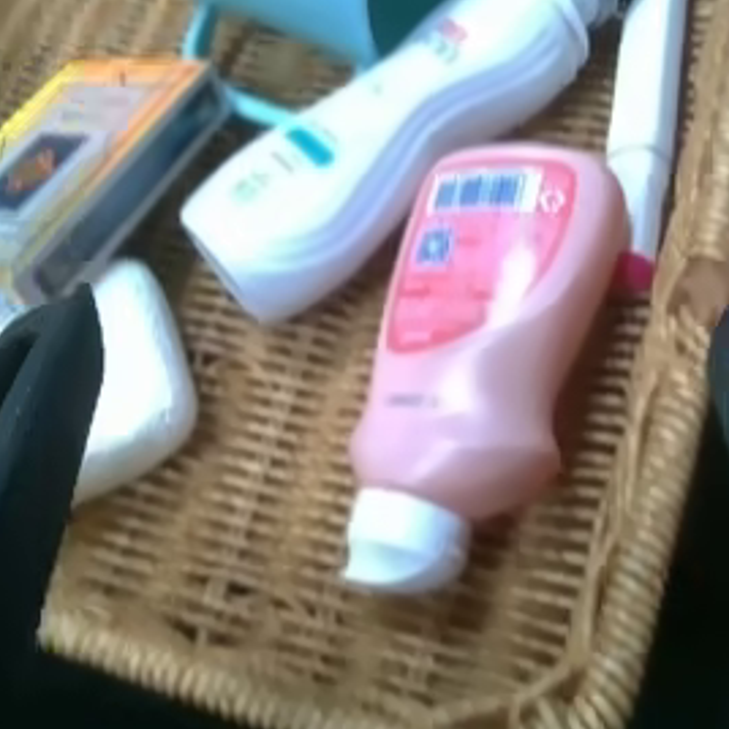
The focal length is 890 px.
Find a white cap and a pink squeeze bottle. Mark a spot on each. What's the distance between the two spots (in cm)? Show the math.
White cap: at (409, 537), depth ≈ 19.5 cm
Pink squeeze bottle: at (518, 232), depth ≈ 21.0 cm
Difference in the image plane ≈ 7.4 cm
Depth difference = 21.0 - 19.5 = 1.5 cm
Total distance = √(difference in the image plane² + depth difference²) = √(7.4² + 1.5²) = 7.6 cm
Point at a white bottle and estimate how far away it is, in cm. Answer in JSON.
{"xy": [300, 205], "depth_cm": 22.8}
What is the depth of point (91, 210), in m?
0.237
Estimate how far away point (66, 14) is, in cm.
32.1
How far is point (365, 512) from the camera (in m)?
0.200
